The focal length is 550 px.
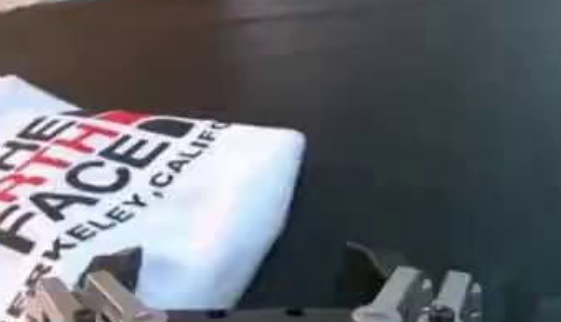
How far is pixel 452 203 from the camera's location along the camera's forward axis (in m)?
0.267

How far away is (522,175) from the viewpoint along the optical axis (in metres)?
0.275

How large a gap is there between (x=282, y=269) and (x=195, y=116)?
0.546 ft

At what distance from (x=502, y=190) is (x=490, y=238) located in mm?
33

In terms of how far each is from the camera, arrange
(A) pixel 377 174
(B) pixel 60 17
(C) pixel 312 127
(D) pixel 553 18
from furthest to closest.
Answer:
1. (B) pixel 60 17
2. (D) pixel 553 18
3. (C) pixel 312 127
4. (A) pixel 377 174

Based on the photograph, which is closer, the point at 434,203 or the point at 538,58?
the point at 434,203

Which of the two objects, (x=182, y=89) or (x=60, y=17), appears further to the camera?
(x=60, y=17)

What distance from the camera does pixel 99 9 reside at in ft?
2.102

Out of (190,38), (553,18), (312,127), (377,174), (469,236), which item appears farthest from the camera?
(190,38)

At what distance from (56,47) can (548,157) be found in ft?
1.579

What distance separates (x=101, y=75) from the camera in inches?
18.66

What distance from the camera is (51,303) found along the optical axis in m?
0.142

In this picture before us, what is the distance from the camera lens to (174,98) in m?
0.410

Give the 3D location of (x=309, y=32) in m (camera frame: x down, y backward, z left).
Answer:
(-0.109, -0.461, -0.023)

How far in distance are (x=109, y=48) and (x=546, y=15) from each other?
0.378 metres

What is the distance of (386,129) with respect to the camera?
1.071 ft

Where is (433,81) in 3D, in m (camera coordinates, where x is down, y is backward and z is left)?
(-0.051, -0.361, -0.097)

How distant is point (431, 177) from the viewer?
285mm

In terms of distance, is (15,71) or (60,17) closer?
(15,71)

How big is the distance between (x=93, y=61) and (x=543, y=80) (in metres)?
0.377

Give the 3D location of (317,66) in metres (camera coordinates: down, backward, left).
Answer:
(-0.070, -0.408, -0.026)

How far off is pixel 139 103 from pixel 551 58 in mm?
285

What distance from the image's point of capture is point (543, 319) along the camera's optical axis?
0.211 m
